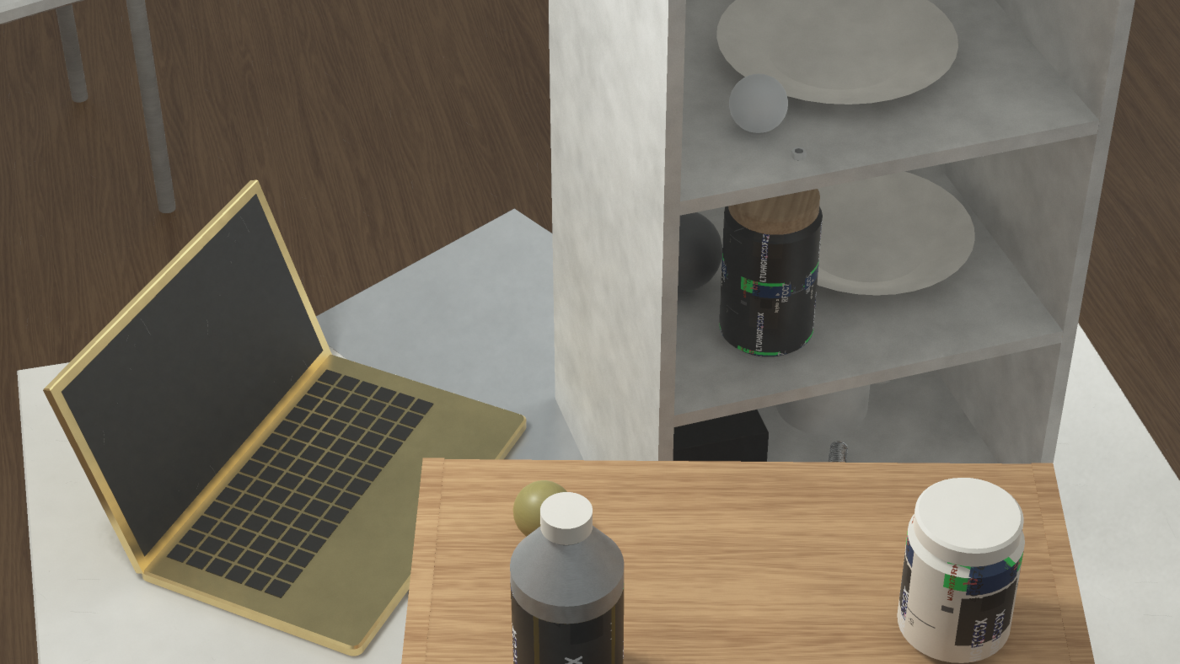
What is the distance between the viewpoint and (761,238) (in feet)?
5.520

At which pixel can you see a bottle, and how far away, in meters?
(567,589), 1.290 meters

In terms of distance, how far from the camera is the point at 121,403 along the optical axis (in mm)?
1837

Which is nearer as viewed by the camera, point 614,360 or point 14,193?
point 614,360

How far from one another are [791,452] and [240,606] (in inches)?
19.50

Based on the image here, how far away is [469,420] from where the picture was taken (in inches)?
78.94

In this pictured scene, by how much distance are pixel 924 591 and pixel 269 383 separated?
0.811 metres

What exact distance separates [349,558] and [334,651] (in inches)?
3.67

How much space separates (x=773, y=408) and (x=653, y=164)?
48.9 centimetres

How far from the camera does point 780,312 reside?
1.723m

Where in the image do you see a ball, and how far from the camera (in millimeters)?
[758, 103], 1612 millimeters

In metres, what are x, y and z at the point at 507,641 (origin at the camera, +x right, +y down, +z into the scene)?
(-0.051, 0.193, 1.406)

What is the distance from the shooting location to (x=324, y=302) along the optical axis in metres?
3.506

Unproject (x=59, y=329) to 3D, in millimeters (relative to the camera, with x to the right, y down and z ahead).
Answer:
(-814, -5, 3457)

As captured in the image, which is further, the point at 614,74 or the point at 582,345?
the point at 582,345

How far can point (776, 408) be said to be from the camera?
2.016 m

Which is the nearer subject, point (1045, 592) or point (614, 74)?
point (1045, 592)

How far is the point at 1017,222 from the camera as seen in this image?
1.824m

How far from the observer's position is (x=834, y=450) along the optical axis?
76.62 inches
